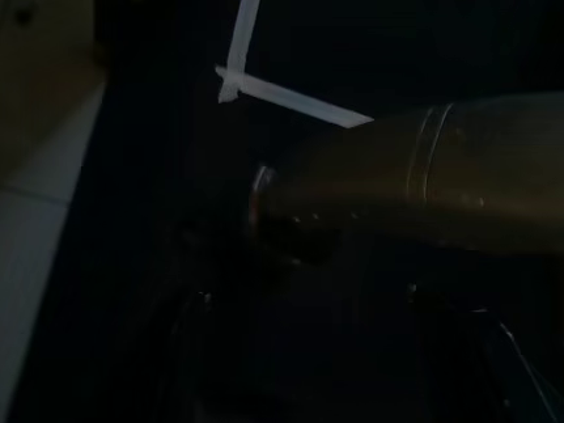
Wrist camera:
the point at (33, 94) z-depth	813 mm
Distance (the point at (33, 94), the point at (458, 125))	702 mm
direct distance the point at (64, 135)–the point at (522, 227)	708 mm
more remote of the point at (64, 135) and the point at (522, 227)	the point at (64, 135)
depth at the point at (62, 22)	861 mm
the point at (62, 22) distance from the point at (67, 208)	316 mm
